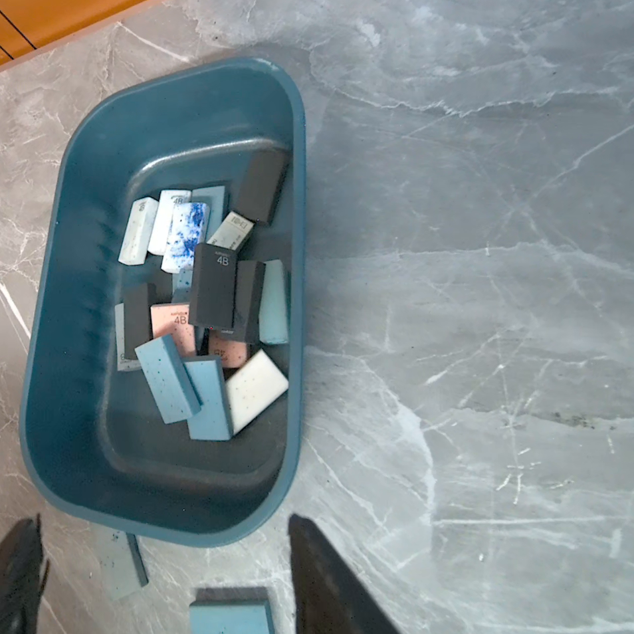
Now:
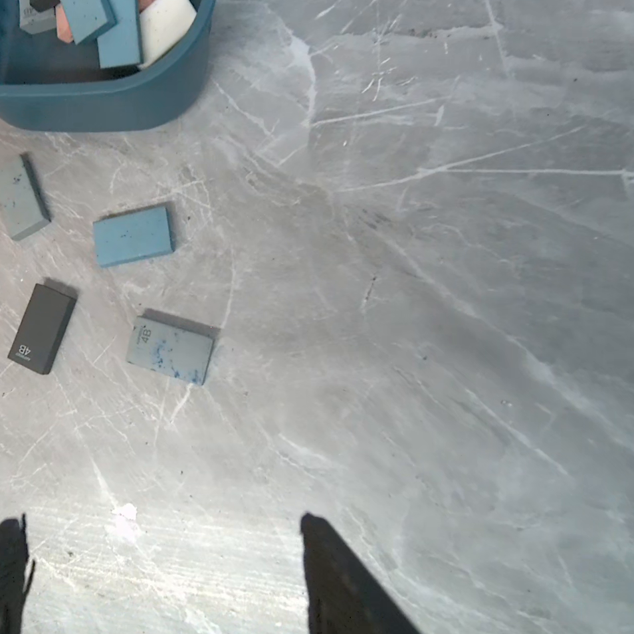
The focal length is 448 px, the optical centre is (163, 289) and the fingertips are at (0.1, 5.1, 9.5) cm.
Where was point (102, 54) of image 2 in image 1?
[192, 430]
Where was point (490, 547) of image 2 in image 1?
out of view
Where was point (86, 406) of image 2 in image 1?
out of view
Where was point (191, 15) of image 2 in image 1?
[280, 386]
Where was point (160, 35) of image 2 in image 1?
[249, 402]
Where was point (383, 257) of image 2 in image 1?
out of view
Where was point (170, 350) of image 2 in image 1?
out of view
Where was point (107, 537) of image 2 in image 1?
out of view
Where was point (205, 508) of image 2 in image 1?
out of view
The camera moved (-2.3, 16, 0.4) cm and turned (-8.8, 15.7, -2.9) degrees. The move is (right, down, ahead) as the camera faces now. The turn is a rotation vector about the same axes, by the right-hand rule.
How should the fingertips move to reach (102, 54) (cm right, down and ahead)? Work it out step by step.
Same point in image 1: (192, 430)
Lens distortion: small, but non-square pixels can throw off triangulation
Depth ≈ 25.8 cm
Right of the camera ≈ -3.5 cm
Down from the camera ≈ -12.6 cm
Offset = (right, down, depth) - fingertips = (-3.5, -12.6, 25.8) - (0.1, 5.1, 9.5) = (-3.6, -17.7, 16.3) cm
Between the fingers? no
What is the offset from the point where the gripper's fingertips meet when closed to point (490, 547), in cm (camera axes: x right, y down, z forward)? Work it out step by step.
Same point in image 1: out of view, so can't triangulate
Depth ≈ 20.9 cm
Right of the camera ≈ 15.3 cm
Down from the camera ≈ 11.3 cm
Offset = (right, down, depth) - fingertips = (15.3, 11.3, 20.9) - (0.1, 5.1, 9.5) = (15.2, 6.2, 11.4) cm
Between the fingers? no
